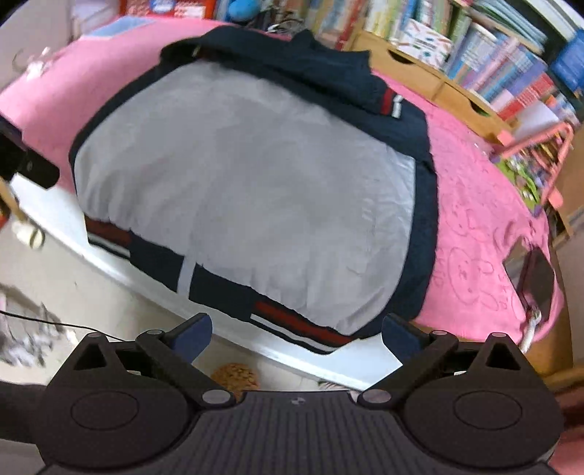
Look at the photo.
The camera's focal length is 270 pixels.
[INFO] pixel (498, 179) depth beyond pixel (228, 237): 213 mm.
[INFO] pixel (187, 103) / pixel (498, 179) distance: 568 mm.
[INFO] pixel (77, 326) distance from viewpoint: 655 mm.
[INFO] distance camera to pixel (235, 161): 251 mm.
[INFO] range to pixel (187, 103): 276 mm.
